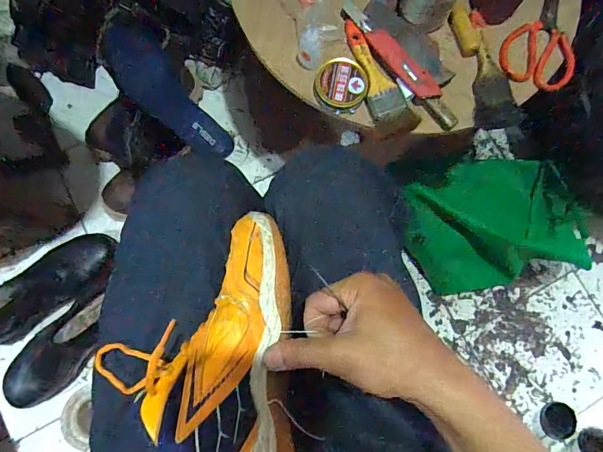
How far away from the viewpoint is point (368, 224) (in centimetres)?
57.7

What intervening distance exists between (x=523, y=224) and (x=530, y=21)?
42.4 cm

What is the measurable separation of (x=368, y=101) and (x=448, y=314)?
20.01 inches

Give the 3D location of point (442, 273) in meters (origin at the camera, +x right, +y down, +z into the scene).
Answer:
(0.296, 0.099, 0.824)

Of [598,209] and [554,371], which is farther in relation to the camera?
[554,371]

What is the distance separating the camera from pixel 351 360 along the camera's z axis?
27.4 centimetres

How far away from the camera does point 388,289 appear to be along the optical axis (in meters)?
0.294

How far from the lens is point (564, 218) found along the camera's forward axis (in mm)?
787

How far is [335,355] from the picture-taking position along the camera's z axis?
0.279 metres

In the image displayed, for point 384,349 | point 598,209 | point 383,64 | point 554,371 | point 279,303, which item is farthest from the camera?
point 554,371

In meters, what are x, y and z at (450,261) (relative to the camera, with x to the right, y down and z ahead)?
(0.311, 0.075, 0.820)

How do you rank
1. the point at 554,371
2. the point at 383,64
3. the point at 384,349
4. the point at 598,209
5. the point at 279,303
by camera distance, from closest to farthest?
the point at 384,349 < the point at 279,303 < the point at 383,64 < the point at 598,209 < the point at 554,371

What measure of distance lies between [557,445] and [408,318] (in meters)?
0.759

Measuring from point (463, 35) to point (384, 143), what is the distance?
7.51 inches

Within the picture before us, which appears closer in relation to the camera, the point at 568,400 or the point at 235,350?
the point at 235,350

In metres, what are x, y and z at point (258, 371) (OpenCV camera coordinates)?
(-0.033, 0.110, 0.298)

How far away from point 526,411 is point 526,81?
638 mm

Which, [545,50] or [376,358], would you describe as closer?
[376,358]

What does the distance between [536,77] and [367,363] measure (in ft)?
1.653

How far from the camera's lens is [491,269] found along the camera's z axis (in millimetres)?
831

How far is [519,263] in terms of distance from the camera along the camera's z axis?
0.829 m

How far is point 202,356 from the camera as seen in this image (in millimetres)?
293

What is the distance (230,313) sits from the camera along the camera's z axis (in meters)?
0.306
